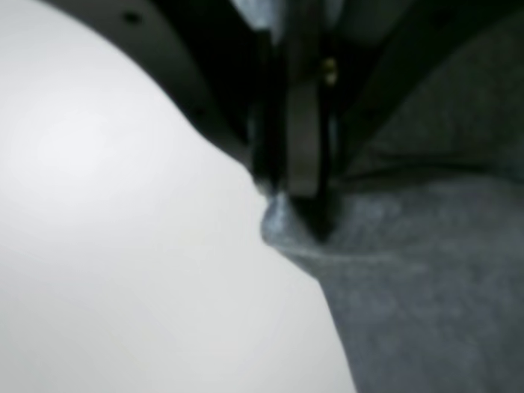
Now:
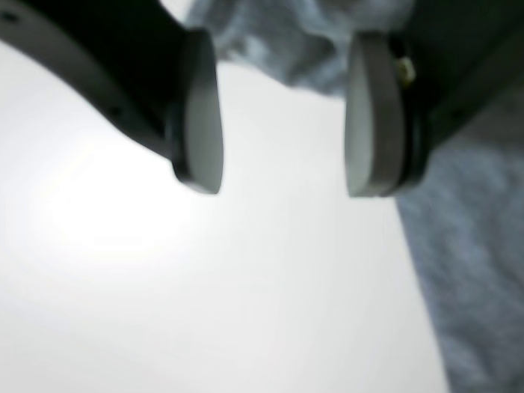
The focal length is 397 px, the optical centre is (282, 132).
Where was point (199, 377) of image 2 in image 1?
[163, 151]
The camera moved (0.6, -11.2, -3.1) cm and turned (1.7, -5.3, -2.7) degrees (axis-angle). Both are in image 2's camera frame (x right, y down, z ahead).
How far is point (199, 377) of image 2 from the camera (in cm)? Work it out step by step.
In image 1: (163, 151)
Lens distortion: small
Corrected for the turn = (163, 151) rotated by (-1.7, 5.3, 2.7) degrees = (201, 158)
Parallax in y = 158 - 377 = -219 px
Pixels from centre = 158 - 132 = 26 px
Depth = (focal length × move down - pixels from centre × move ahead) / parallax = (397 × (-11.2) - 26 × (-3.1)) / (-219) = (-4446.4 - (-80.6)) / (-219) = -4365.8 / (-219) = 19.9 cm
